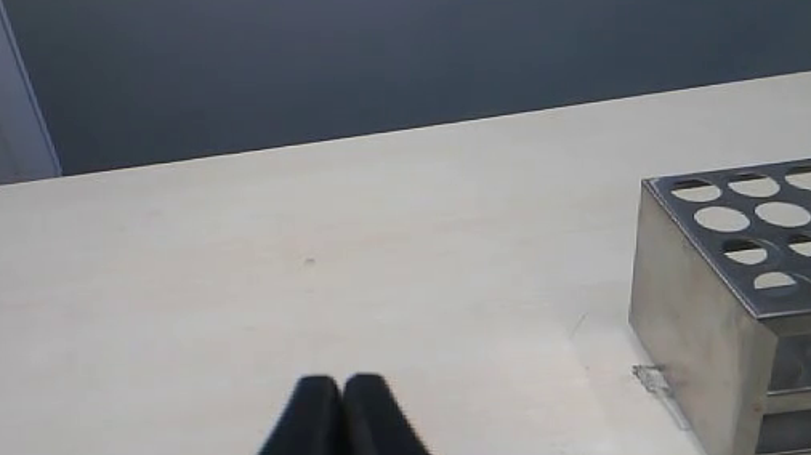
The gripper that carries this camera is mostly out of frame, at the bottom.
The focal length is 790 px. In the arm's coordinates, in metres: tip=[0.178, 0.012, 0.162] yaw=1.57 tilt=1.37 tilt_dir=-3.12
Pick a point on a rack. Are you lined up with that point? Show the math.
Rack: pixel (750, 311)
Where the gripper would land, going straight down: below the picture
Error right in the picture: about 0.147 m
Error up in the picture: about 0.157 m
Picture right, in the arm's axes = (cos(yaw), sin(yaw)) = (cos(1.57), sin(1.57)) = (0.001, 1.000)
Picture up, in the arm's axes = (-sin(yaw), cos(yaw)) = (-1.000, 0.001)
Move = error right * picture right + error up * picture up = 0.147 * (0.001, 1.000) + 0.157 * (-1.000, 0.001) = (-0.157, 0.147) m
Target = tip + move = (0.178, 0.012) + (-0.157, 0.147) = (0.021, 0.159) m
Distance to move = sqrt((-0.157)^2 + 0.147^2) = 0.215 m
Lined up (within 0.02 m)? 0.215 >= 0.02, so no
